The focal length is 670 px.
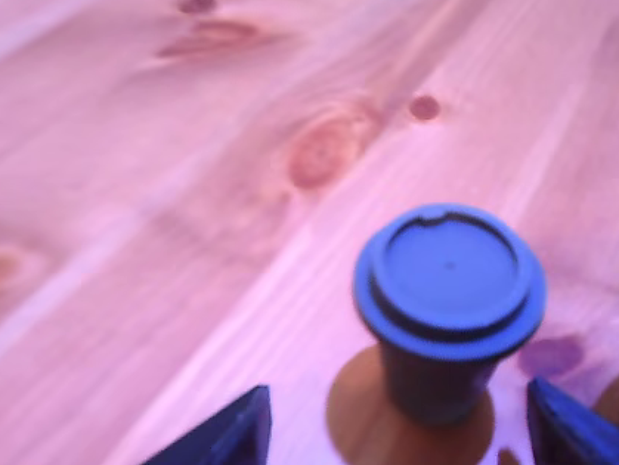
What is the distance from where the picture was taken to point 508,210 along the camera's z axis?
190mm

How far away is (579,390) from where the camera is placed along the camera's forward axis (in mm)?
149

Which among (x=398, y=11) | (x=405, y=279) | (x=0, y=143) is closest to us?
(x=405, y=279)

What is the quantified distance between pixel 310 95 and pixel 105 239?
86 mm

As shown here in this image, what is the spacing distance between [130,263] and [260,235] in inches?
1.37

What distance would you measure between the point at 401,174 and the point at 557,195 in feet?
0.153

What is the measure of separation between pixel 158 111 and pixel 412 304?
0.142 metres

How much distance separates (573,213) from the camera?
0.615 ft

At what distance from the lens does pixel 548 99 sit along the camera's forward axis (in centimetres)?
22.5

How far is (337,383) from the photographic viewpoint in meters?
0.154

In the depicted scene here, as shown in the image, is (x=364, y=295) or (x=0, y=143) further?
(x=0, y=143)

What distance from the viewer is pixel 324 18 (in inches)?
10.51

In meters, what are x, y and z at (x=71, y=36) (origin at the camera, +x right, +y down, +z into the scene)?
(-0.088, -0.073, 0.262)

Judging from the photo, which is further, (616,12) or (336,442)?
(616,12)

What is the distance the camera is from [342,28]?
0.261 meters

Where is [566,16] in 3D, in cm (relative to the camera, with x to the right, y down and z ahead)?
(10.2, -8.6, 26.2)

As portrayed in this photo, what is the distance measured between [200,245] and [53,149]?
6.5cm

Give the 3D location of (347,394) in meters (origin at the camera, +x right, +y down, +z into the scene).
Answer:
(0.009, 0.037, 0.151)

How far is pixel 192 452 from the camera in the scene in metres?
0.103

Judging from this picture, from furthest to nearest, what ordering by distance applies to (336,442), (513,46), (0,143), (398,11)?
1. (398,11)
2. (513,46)
3. (0,143)
4. (336,442)

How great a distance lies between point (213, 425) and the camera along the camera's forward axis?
11.3 centimetres

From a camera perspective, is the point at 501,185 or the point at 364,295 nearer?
the point at 364,295

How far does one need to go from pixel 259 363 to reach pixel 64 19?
0.179 m
